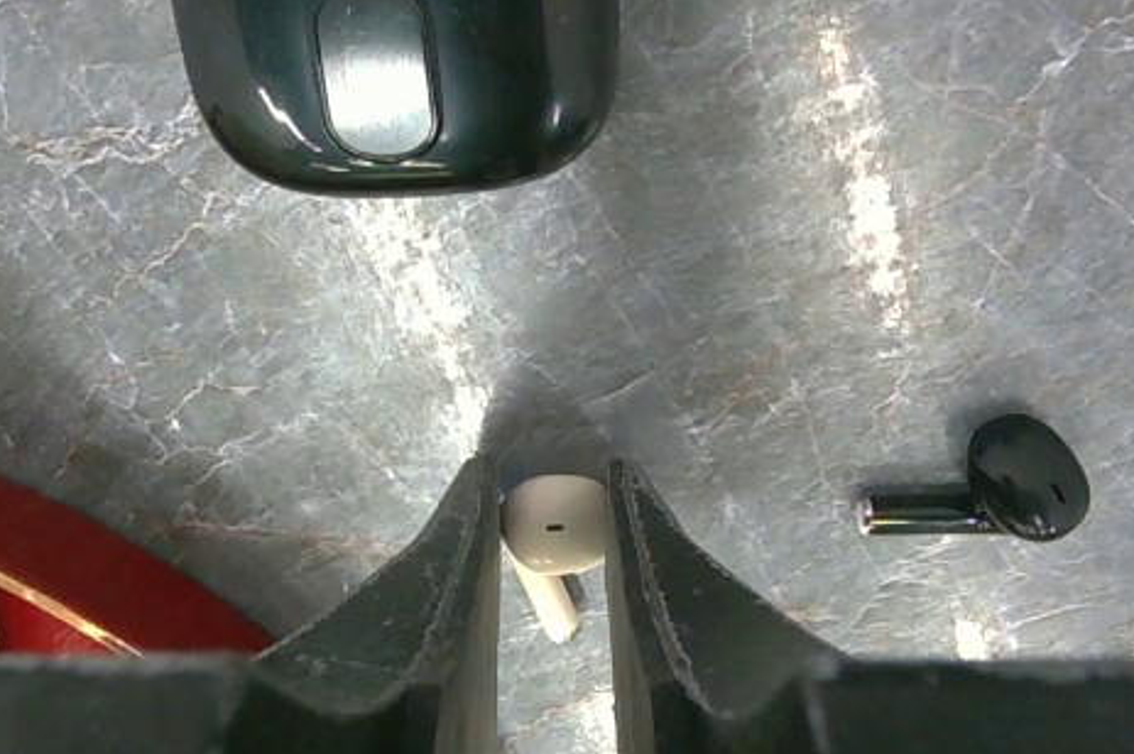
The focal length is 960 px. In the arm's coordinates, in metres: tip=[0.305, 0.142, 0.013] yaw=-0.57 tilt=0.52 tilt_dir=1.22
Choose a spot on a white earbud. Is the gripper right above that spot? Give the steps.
White earbud: pixel (552, 532)
Going straight down, the gripper lands at: (558, 483)
Offset right in the picture ≈ 0.000 m
Offset up in the picture ≈ -0.005 m
Picture right, in the arm's axes = (cos(yaw), sin(yaw)) = (cos(-0.57), sin(-0.57)) = (0.842, -0.540)
Picture up, in the arm's axes = (-sin(yaw), cos(yaw)) = (0.540, 0.842)
Move = offset right × picture right + offset up × picture up = 0.000 × (0.842, -0.540) + (-0.005) × (0.540, 0.842) = (-0.003, -0.004) m
New position = tip + move = (0.305, 0.142) + (-0.003, -0.004) = (0.302, 0.138) m
Length of the move = √((-0.003)² + (-0.004)²) = 0.005 m
Lined up (within 0.02 m)? 0.005 < 0.02, so yes
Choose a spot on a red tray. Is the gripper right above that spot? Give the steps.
Red tray: pixel (11, 556)
Going straight down, the gripper lands at: (558, 483)
Offset right in the picture ≈ -0.080 m
Offset up in the picture ≈ -0.007 m
Picture right, in the arm's axes = (cos(yaw), sin(yaw)) = (cos(-0.57), sin(-0.57)) = (0.842, -0.540)
Picture up, in the arm's axes = (-sin(yaw), cos(yaw)) = (0.540, 0.842)
Move = offset right × picture right + offset up × picture up = -0.080 × (0.842, -0.540) + (-0.007) × (0.540, 0.842) = (-0.071, 0.037) m
New position = tip + move = (0.305, 0.142) + (-0.071, 0.037) = (0.234, 0.179) m
Length of the move = √((-0.071)² + 0.037²) = 0.080 m
Lined up (within 0.02 m)? 0.080 ≥ 0.02, so no
